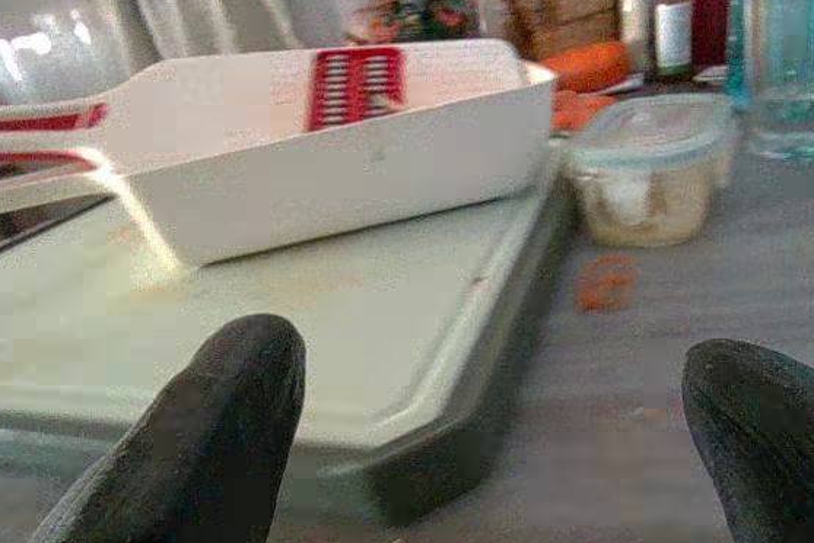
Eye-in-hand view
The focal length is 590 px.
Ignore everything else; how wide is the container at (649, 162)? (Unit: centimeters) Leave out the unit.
6.5
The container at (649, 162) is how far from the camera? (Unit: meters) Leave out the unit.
0.230
